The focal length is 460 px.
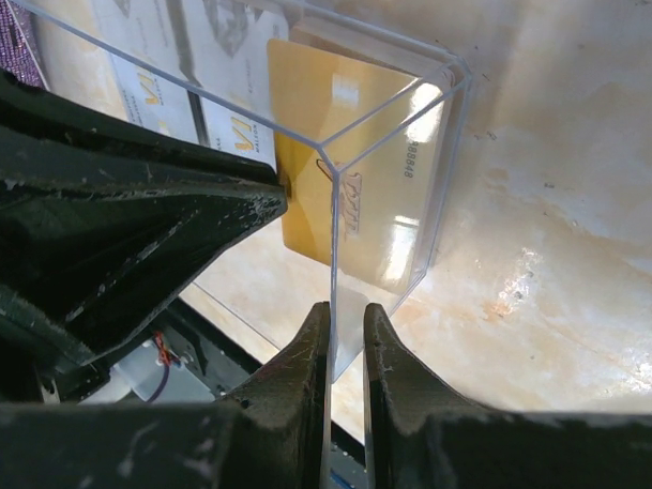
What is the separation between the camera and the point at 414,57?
133mm

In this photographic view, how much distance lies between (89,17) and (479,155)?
209mm

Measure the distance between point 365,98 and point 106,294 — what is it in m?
0.10

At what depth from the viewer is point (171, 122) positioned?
8.93 inches

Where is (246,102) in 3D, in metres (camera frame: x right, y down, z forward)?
(-0.030, -0.055, 0.181)

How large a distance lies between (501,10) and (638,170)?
53 millimetres

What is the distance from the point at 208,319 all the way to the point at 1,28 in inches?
9.83

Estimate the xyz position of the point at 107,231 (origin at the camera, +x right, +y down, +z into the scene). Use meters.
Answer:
(-0.060, -0.004, 0.132)

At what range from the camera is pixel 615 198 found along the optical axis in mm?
119

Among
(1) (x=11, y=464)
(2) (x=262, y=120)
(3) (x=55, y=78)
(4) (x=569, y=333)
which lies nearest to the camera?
(1) (x=11, y=464)

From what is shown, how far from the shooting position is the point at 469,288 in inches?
6.94

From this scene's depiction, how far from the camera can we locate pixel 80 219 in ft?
0.41

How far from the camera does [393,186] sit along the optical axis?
146mm

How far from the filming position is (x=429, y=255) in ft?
0.59

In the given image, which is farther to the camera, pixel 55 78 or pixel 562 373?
pixel 55 78

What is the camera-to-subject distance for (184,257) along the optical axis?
15.6 cm

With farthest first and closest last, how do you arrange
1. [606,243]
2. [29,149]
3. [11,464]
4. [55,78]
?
[55,78] → [606,243] → [29,149] → [11,464]

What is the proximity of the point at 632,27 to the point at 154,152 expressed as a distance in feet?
0.41

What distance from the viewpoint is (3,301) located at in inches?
4.44

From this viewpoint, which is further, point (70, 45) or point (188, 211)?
point (70, 45)

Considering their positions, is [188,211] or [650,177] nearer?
[650,177]

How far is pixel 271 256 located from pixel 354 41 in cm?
15.1

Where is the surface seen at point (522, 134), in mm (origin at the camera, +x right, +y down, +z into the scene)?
(56, -31, 127)
